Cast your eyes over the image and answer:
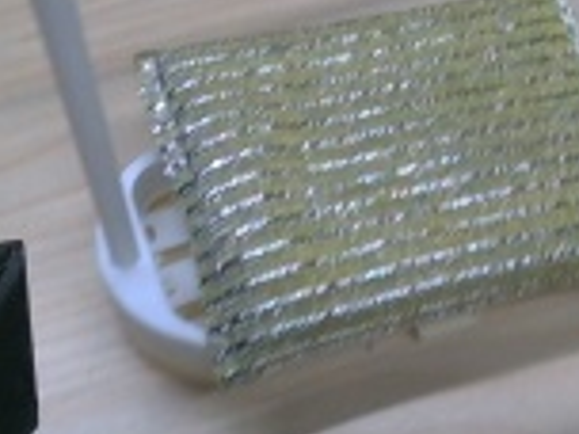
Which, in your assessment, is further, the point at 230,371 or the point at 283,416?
the point at 283,416

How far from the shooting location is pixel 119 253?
20.2 cm

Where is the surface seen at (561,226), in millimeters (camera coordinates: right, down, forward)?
(67, 2, 204)

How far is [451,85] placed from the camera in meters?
0.214

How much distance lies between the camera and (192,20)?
0.294m

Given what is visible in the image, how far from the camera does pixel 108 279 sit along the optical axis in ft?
0.671

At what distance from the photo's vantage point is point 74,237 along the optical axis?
0.244m

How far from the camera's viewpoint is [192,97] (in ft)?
0.695

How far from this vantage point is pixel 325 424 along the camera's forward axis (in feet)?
0.700

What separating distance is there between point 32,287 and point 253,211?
0.078 m

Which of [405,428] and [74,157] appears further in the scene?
[74,157]

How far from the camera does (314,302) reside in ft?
0.621

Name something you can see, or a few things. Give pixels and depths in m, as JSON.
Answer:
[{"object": "white rack", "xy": [142, 279], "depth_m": 0.207}]

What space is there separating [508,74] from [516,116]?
0.041ft

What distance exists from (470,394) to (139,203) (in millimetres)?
103

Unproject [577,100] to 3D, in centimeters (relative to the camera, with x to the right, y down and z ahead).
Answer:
(7.5, -3.0, 21.7)

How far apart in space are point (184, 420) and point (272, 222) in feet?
0.194
